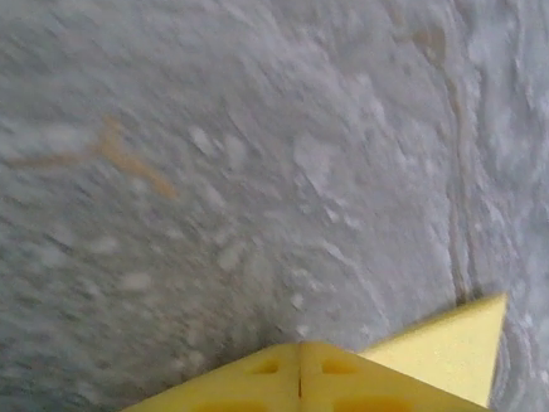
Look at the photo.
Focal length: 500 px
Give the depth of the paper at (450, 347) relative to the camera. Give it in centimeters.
roughly 12.5 centimeters

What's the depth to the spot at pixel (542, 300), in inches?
roughly 5.9 inches

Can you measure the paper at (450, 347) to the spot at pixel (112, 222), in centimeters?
roughly 9.3 centimeters

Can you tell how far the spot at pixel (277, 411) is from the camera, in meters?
roughly 0.068 meters

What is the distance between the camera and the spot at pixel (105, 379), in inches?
roughly 3.0 inches

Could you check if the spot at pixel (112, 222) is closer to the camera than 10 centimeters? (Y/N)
Y

